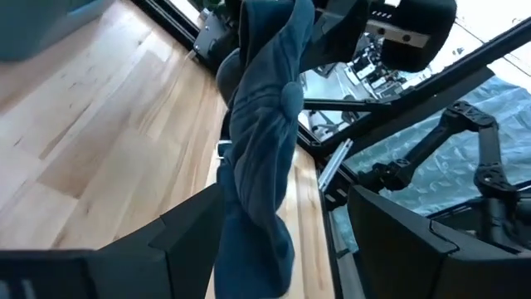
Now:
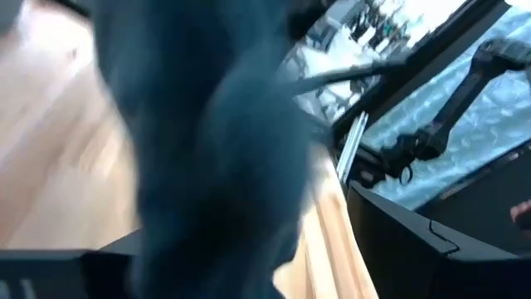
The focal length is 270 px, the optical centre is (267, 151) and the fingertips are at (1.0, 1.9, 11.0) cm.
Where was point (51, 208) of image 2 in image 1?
[118, 158]
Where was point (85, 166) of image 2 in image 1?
[142, 130]
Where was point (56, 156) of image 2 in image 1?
[126, 118]
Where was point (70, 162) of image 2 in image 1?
[134, 125]
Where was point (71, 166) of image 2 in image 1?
[134, 128]
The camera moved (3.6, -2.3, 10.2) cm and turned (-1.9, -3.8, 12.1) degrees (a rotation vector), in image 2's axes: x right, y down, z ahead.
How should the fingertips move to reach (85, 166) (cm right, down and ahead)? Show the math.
Same point in image 1: (142, 130)
Lens distortion: small
Corrected for the turn = (142, 130) rotated by (1.9, 3.8, -12.1) degrees = (160, 146)
Parallax in x = 160 - 85 = 75 px
Pixels from centre = 160 - 267 = -107 px
Depth = (focal length · move right - pixels from centre · move ahead) / parallax = (270 · 3.6 - (-107) · 10.2) / 75 = (972 - (-1091.4)) / 75 = 2063.4 / 75 = 27.5 cm
Right of the camera ≈ -18.9 cm
Down from the camera ≈ 1.5 cm
From the fingertips = (right, down, depth) - fingertips = (-18.9, 1.5, 27.5) - (1.0, 1.9, 11.0) = (-19.9, -0.4, 16.5) cm
If I closed now, would that point be between the fingertips? no
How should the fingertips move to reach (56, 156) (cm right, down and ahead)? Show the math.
Same point in image 1: (126, 118)
Lens distortion: small
Corrected for the turn = (126, 118) rotated by (1.9, 3.8, -12.1) degrees = (143, 138)
Parallax in x = 143 - 56 = 87 px
Pixels from centre = 143 - 267 = -124 px
Depth = (focal length · move right - pixels from centre · move ahead) / parallax = (270 · 3.6 - (-124) · 10.2) / 87 = (972 - (-1264.8)) / 87 = 2236.8 / 87 = 25.7 cm
Right of the camera ≈ -20.4 cm
Down from the camera ≈ 0.5 cm
From the fingertips = (right, down, depth) - fingertips = (-20.4, 0.5, 25.7) - (1.0, 1.9, 11.0) = (-21.4, -1.4, 14.7) cm
If I closed now, would that point be between the fingertips? no
